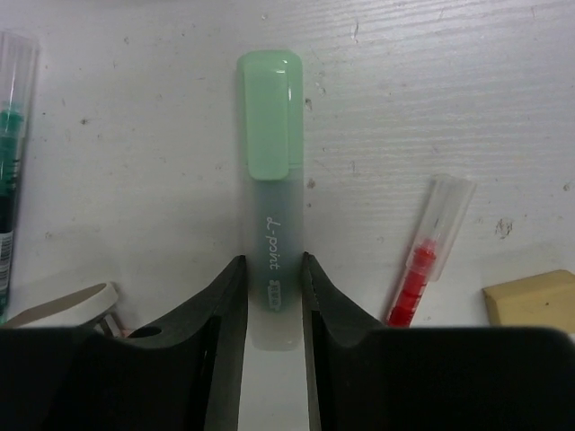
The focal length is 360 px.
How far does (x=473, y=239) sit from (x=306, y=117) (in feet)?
0.272

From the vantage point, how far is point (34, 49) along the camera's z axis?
14.0 cm

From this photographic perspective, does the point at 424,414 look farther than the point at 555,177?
No

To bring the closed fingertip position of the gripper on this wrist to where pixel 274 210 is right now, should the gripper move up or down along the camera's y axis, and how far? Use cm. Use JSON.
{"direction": "up", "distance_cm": 2.2}

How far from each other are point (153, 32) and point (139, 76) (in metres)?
0.017

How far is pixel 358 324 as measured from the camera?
3.03 inches

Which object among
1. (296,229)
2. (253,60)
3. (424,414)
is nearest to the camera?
(424,414)

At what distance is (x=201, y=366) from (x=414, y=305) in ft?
0.347

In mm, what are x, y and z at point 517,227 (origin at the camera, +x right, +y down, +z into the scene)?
(91, 4, 140)

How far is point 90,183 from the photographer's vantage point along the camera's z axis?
152 millimetres

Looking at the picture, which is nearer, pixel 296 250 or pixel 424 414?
pixel 424 414

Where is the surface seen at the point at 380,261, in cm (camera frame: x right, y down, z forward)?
(3.8, 1.8, 14.8)

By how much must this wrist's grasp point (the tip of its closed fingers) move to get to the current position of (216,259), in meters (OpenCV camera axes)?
(-0.027, -0.001, 0.006)

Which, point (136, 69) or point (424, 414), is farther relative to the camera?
point (136, 69)

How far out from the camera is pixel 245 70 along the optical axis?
0.121m

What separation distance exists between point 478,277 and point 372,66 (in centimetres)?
9.5

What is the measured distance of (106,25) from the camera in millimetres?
136

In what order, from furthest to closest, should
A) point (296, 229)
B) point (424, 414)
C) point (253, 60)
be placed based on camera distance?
1. point (296, 229)
2. point (253, 60)
3. point (424, 414)

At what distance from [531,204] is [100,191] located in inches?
6.97

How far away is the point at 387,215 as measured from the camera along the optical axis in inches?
5.64

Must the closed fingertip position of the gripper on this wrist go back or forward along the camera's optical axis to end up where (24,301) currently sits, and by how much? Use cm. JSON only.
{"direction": "forward", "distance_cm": 2.1}

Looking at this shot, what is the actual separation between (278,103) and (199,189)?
0.167 ft

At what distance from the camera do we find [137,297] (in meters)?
0.164

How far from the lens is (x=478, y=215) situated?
0.459ft

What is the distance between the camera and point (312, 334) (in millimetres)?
80

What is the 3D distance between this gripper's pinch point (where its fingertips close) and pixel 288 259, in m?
0.009

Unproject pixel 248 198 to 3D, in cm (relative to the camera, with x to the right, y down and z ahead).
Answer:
(-1.6, -0.8, 14.3)
